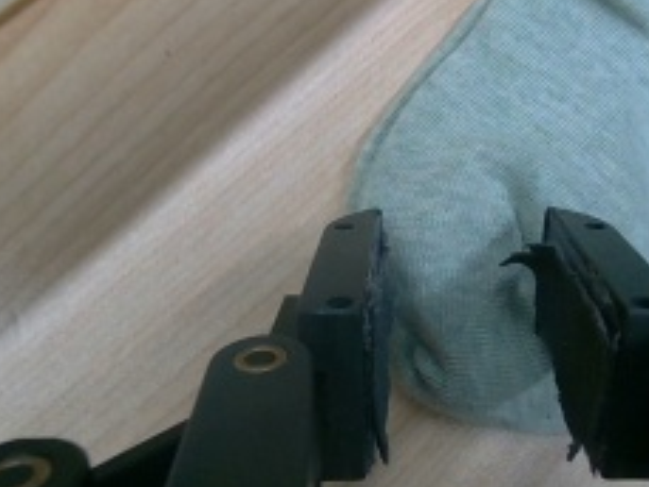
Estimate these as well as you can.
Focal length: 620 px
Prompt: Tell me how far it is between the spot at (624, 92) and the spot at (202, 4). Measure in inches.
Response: 3.4

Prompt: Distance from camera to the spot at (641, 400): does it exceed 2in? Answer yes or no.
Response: yes

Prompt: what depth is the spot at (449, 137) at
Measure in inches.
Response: 4.3

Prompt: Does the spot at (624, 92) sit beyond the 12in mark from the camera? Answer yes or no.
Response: no

